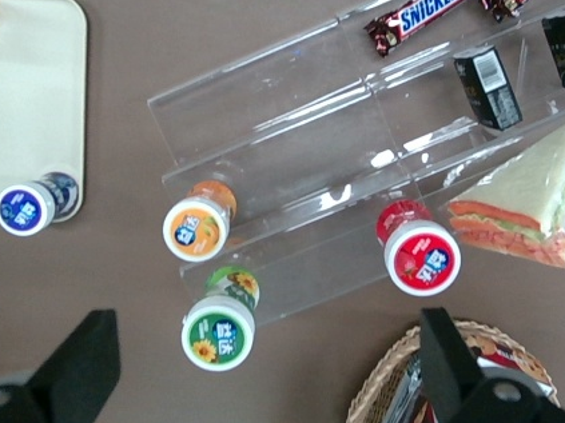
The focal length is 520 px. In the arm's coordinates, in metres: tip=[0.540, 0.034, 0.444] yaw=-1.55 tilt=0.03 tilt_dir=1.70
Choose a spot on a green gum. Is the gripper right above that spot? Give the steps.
Green gum: pixel (218, 328)
Where the gripper would land: (310, 131)
Offset right in the picture ≈ -0.068 m
Offset up in the picture ≈ -0.125 m
Picture right, in the arm's axes = (cos(yaw), sin(yaw)) = (cos(-1.55), sin(-1.55)) = (0.021, -1.000)
Picture up, in the arm's axes = (-sin(yaw), cos(yaw)) = (1.000, 0.021)
Move = offset right * picture right + offset up * picture up = -0.068 * (0.021, -1.000) + (-0.125) * (1.000, 0.021) = (-0.126, 0.065) m
New position = tip + move = (0.540, 0.034) + (-0.126, 0.065) = (0.414, 0.099) m
Distance to move = sqrt((-0.126)^2 + 0.065^2) = 0.142 m
Lined up (within 0.02 m)? 0.142 >= 0.02, so no
